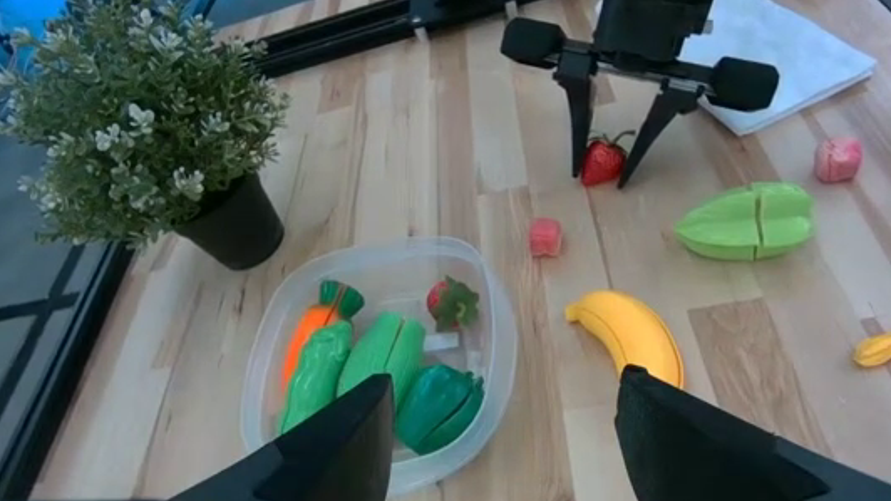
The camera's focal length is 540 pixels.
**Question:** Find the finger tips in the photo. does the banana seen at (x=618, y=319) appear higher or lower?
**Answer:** The banana seen at (x=618, y=319) is higher in the photo.

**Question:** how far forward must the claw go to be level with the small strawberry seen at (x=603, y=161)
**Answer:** I'd say 0.325 metres.

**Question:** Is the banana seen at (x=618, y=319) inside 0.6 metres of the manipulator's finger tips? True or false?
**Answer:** true

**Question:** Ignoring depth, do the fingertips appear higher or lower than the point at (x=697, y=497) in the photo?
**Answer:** The fingertips are higher in the photo.

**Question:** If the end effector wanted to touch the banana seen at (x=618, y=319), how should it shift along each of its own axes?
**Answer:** Shift 0.089 metres to the right, 0.065 metres down and 0.204 metres forward.

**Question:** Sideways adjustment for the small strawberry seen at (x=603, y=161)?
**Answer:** Roughly 0.104 metres to the right.

